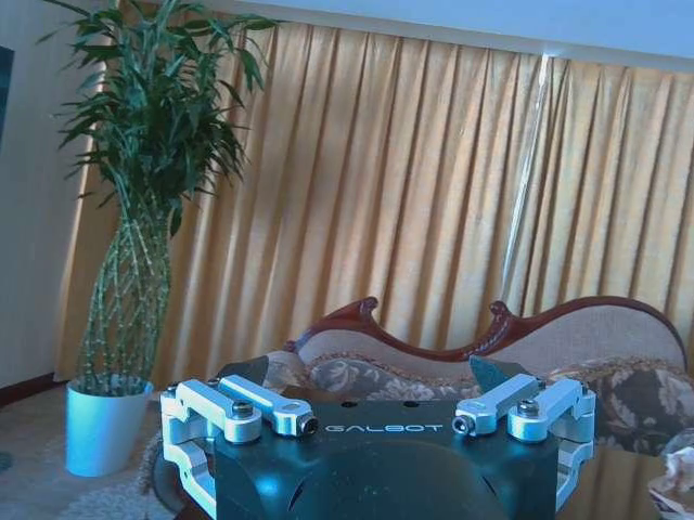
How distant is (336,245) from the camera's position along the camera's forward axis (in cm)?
247.4

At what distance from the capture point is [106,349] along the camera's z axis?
184.0 centimetres

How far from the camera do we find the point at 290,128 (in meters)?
2.48

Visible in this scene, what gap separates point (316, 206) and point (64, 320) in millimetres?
1648

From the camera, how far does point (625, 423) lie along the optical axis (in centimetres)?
151.6

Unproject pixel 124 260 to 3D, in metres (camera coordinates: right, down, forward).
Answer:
(-0.952, -0.021, 1.805)

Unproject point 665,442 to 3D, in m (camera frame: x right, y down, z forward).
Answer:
(1.103, 0.618, 1.475)

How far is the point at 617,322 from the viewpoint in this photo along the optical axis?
5.865ft

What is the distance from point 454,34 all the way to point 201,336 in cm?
222.4

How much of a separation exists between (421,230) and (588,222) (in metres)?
0.94

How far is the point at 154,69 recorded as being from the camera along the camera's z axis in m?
1.75

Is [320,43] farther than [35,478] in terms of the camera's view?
Yes

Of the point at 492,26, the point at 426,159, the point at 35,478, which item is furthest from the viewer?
the point at 426,159

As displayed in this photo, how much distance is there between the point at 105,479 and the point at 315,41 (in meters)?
2.43

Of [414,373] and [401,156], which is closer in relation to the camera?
[414,373]

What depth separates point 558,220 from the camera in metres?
2.39

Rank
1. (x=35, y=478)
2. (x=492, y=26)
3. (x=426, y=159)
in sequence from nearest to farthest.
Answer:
(x=35, y=478) → (x=492, y=26) → (x=426, y=159)

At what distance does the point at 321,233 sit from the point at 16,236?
1.56 metres

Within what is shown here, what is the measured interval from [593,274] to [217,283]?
2145mm

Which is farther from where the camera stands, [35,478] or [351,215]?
[351,215]

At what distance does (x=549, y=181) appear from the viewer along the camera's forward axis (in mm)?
2384

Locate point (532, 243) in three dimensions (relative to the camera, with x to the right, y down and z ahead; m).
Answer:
(1.034, -0.125, 2.386)

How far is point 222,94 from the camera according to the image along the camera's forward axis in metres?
2.48
